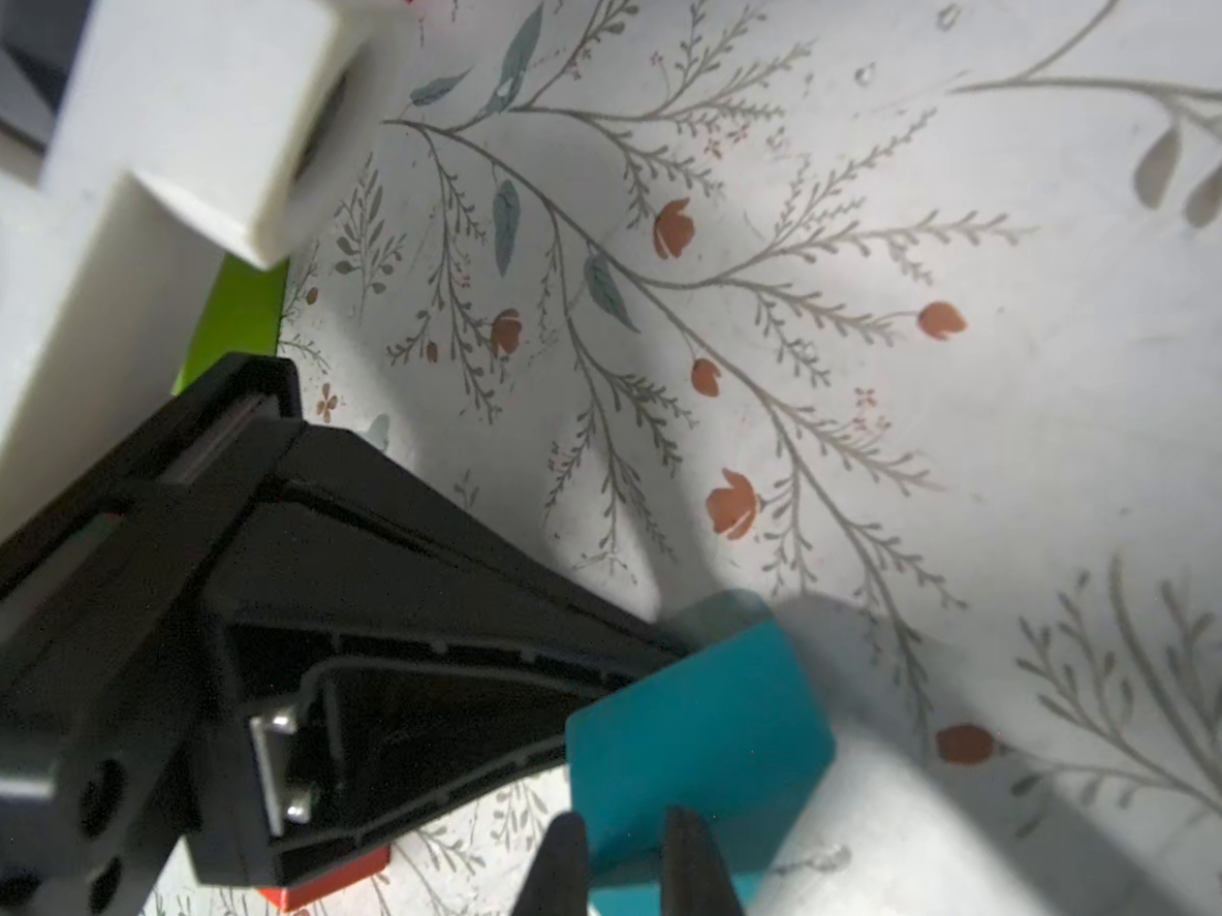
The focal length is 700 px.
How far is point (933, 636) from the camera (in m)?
0.109
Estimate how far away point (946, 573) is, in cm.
10.9
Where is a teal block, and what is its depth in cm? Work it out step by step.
Location: (715, 739)
Endpoints: (645, 679), (751, 897)
Size in pixels = sqrt((751 - 645)^2 + (897 - 679)^2) = 242 px
True size ≈ 3.9 cm
Depth = focal length * true size / size in pixels = 700 * 3.9 / 242 = 11.3 cm
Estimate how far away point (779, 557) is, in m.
0.127
